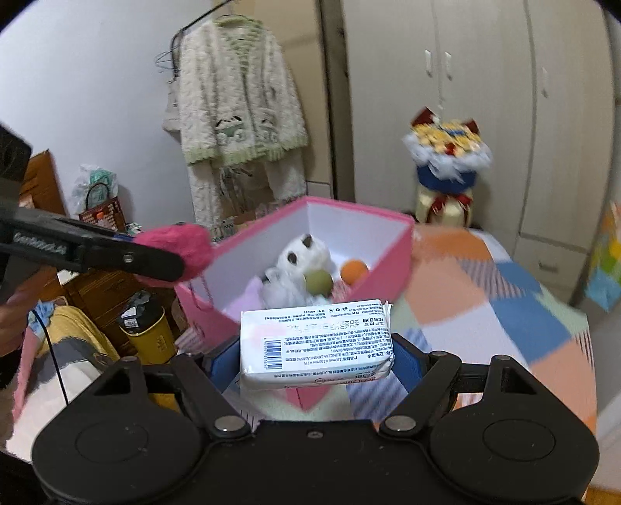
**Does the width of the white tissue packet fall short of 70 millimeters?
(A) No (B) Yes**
B

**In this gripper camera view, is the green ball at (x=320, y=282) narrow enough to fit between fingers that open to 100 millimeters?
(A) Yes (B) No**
A

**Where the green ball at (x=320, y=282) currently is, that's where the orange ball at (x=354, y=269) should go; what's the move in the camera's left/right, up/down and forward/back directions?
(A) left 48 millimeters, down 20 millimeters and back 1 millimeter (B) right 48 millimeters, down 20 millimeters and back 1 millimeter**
A

